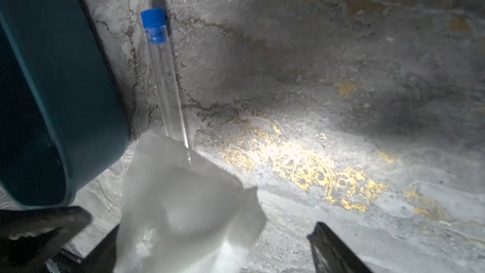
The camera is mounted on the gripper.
> What's the left/right, up/down, in/out move that gets the jaws onto the test tube?
left by 4.6 centimeters, up by 6.5 centimeters and forward by 9.8 centimeters
